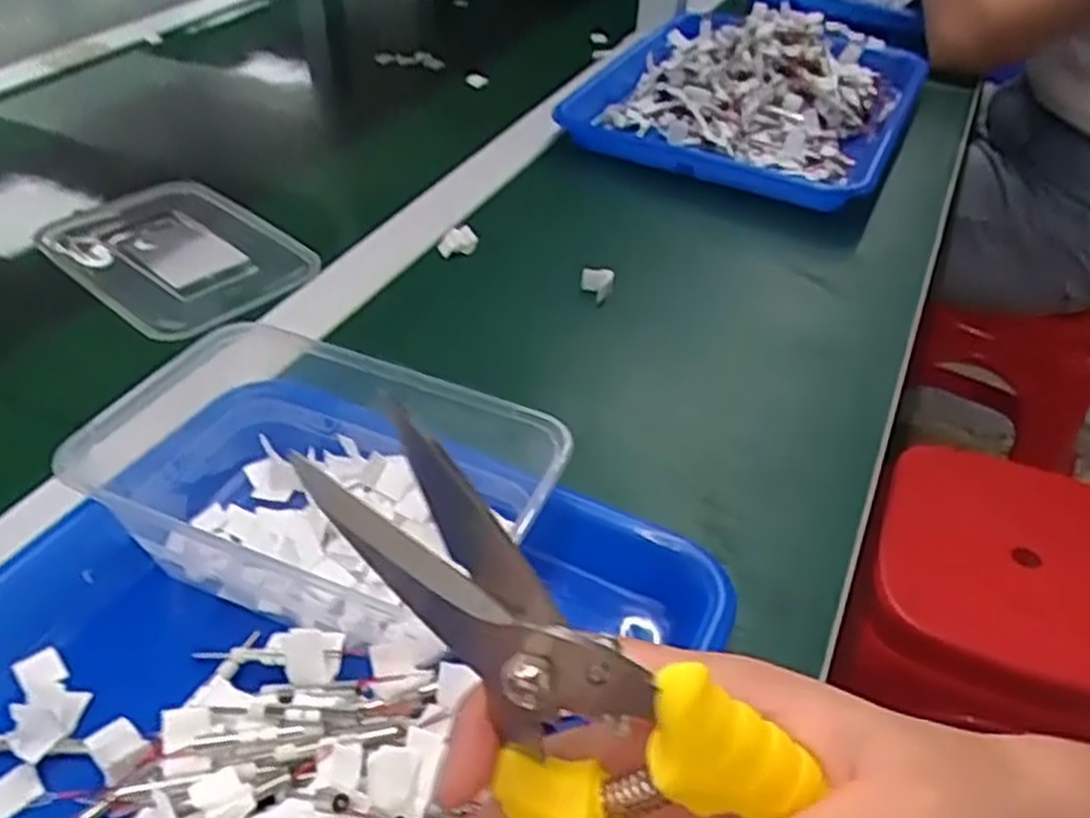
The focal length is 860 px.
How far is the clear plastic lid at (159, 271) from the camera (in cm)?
54.6
